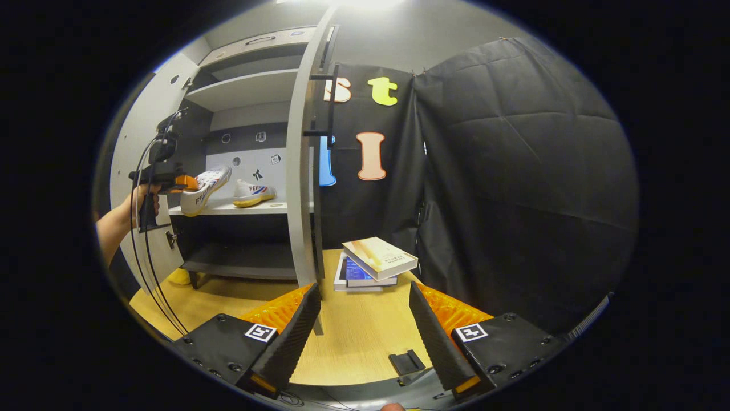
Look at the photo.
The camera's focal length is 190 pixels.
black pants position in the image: Not in this picture.
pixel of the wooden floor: (x=354, y=337)
